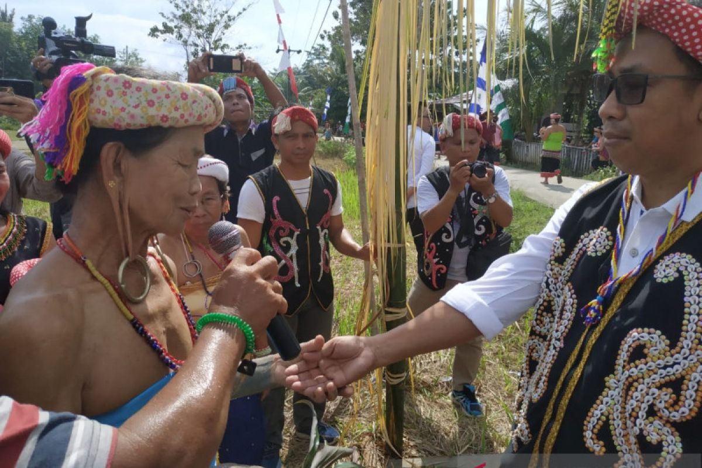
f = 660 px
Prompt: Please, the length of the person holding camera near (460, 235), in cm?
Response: 131.7 centimetres.

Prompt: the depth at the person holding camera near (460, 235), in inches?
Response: 115.7 inches.

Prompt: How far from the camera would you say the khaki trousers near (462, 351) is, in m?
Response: 2.961 metres.

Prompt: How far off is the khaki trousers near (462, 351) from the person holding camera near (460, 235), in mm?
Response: 524 millimetres.

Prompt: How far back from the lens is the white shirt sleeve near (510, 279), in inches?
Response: 63.5 inches.

